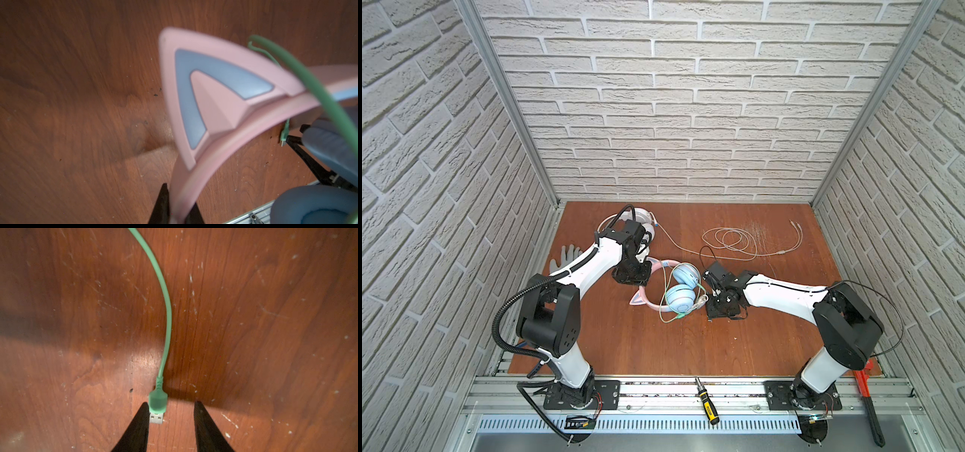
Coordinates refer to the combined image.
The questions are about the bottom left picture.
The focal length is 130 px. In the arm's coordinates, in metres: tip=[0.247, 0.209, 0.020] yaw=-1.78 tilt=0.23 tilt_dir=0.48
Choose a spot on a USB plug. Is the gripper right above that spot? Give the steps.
USB plug: pixel (157, 403)
Going straight down, the gripper lands at: (172, 397)
Error right in the picture ≈ -0.010 m
Error up in the picture ≈ 0.000 m
Picture right, in the arm's axes = (cos(yaw), sin(yaw)) = (cos(-1.78), sin(-1.78)) = (-0.208, -0.978)
Picture up, in the arm's axes = (-sin(yaw), cos(yaw)) = (0.978, -0.208)
Move = error right · picture right + error up · picture up = -0.010 · (-0.208, -0.978) + 0.000 · (0.978, -0.208) = (0.002, 0.010) m
Goal = tip + move = (0.247, 0.209) + (0.002, 0.010) = (0.249, 0.219) m
Distance to move = √(0.002² + 0.010²) = 0.010 m
Lined up (within 0.02 m)? 0.010 < 0.02, so yes
